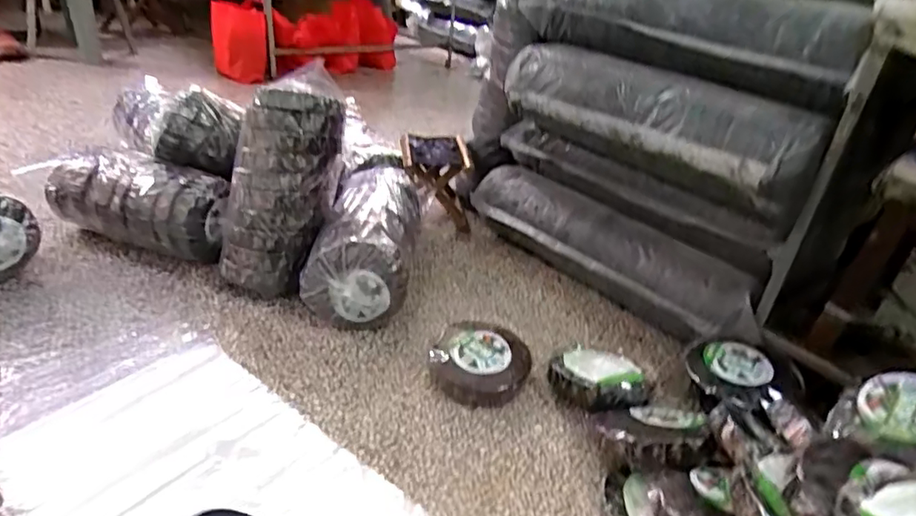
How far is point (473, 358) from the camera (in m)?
1.111
